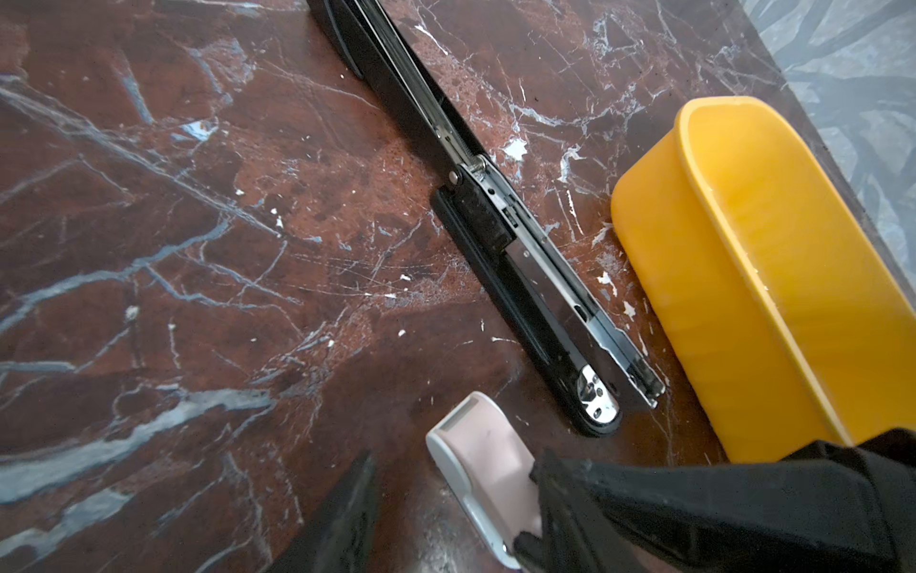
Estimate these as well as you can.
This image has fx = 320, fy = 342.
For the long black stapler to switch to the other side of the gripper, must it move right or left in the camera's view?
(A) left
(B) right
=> A
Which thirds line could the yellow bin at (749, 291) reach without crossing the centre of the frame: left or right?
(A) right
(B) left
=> A
